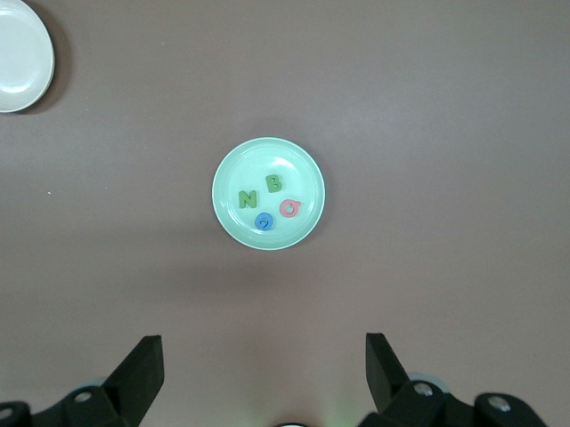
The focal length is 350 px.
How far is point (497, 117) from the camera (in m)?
0.59
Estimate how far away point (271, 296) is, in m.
0.66
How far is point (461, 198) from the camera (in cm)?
61.0
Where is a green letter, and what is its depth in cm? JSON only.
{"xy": [246, 199], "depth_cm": 62.7}
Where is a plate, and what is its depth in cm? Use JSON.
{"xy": [268, 189], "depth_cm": 62.5}
